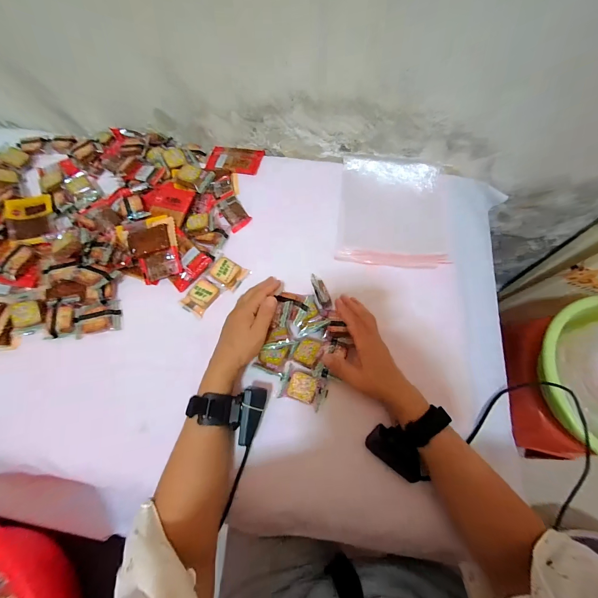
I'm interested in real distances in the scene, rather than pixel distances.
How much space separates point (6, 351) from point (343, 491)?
532mm

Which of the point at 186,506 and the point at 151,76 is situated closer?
the point at 186,506

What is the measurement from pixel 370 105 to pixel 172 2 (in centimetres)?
34.9

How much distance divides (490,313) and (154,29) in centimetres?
73.6

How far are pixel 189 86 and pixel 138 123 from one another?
0.158 m

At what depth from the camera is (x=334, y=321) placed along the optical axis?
428 mm

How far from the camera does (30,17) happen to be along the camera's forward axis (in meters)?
0.469

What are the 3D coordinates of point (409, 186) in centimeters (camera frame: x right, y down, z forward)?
(20.7, -21.1, 53.0)

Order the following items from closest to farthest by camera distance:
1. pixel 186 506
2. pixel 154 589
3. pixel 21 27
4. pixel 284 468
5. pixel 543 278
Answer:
pixel 154 589, pixel 186 506, pixel 284 468, pixel 21 27, pixel 543 278

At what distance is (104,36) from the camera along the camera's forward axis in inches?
19.38

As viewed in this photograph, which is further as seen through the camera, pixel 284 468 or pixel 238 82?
pixel 238 82

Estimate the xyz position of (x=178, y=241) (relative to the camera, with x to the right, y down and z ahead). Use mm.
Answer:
(-200, -96, 469)

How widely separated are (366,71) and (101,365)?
0.622m

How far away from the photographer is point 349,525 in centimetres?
34.3

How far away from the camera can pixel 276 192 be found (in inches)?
22.08

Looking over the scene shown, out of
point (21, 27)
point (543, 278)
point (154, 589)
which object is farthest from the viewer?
point (543, 278)

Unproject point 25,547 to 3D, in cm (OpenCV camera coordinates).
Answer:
(-33.2, 30.2, 34.4)

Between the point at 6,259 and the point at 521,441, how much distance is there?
1.070m

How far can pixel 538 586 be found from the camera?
0.680 feet

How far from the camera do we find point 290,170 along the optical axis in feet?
1.874

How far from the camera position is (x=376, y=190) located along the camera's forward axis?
52.4cm

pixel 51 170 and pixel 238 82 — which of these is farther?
pixel 51 170

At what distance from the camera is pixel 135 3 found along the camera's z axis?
45.5 cm
